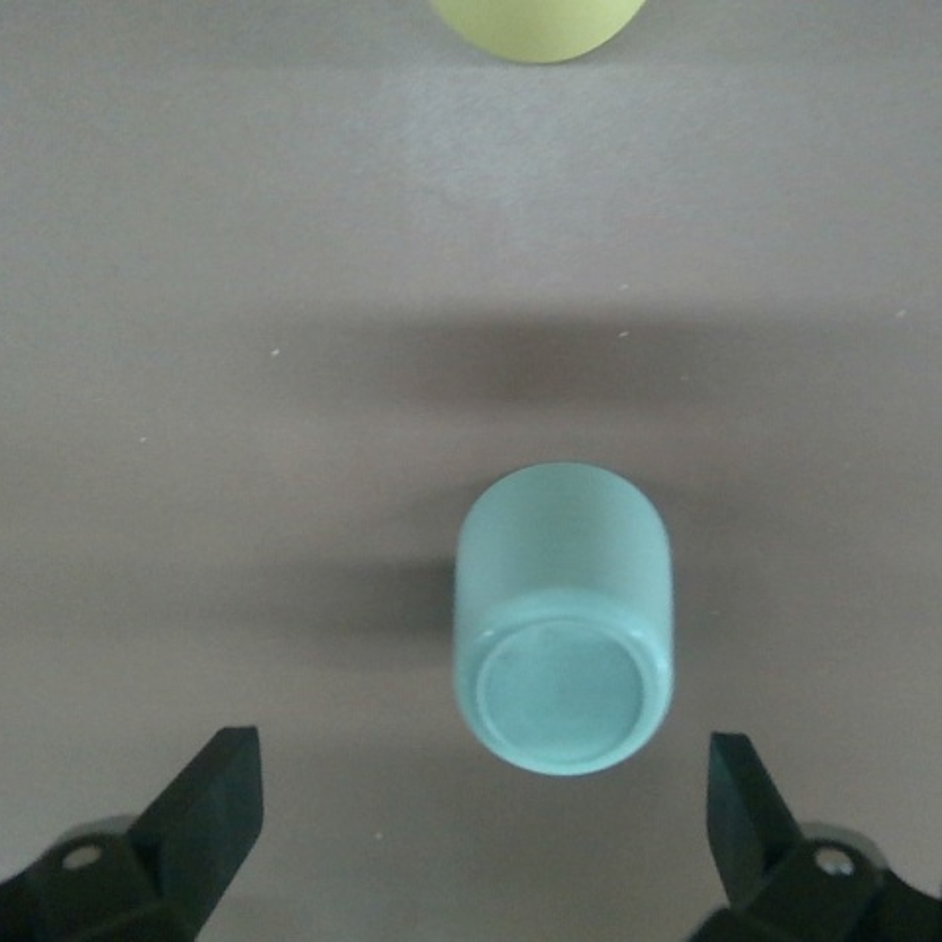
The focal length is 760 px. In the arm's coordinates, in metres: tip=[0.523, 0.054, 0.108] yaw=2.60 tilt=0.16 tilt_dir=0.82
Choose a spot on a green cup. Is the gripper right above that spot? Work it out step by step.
Green cup: pixel (560, 611)
Going straight down, the gripper lands at: (502, 679)
Offset right in the image ≈ 0.015 m
Offset up in the image ≈ 0.018 m
Image right, in the arm's axes = (cos(yaw), sin(yaw)) = (cos(2.60), sin(2.60)) = (-0.857, 0.516)
Image up, in the arm's axes = (-sin(yaw), cos(yaw)) = (-0.516, -0.857)
Move = offset right × image right + offset up × image up = 0.015 × (-0.857, 0.516) + 0.018 × (-0.516, -0.857) = (-0.022, -0.008) m
Goal = tip + move = (0.523, 0.054) + (-0.022, -0.008) = (0.501, 0.046) m
Distance to move = √((-0.022)² + (-0.008)²) = 0.023 m
Lined up (within 0.02 m)? 0.023 ≥ 0.02, so no
